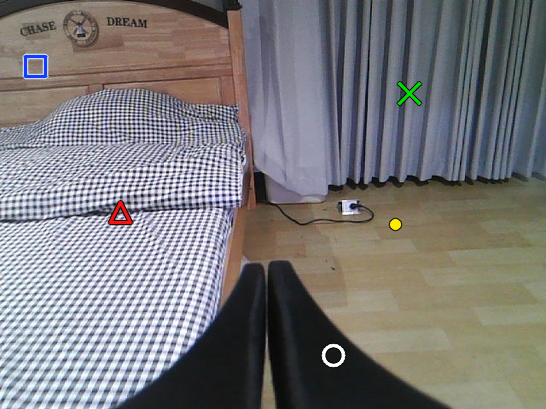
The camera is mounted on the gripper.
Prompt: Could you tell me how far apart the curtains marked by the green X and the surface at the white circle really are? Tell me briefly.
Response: approx 2.42 metres

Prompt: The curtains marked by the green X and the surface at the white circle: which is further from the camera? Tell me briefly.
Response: Farther: the curtains marked by the green X

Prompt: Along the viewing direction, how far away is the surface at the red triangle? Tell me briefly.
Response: It's 1.27 metres away.

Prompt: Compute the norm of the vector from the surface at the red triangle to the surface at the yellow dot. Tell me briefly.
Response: Roughly 1.37 metres.

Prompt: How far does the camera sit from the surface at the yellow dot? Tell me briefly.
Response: 2.10 metres from the camera.

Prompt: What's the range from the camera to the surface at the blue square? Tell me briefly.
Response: That's 2.06 metres.

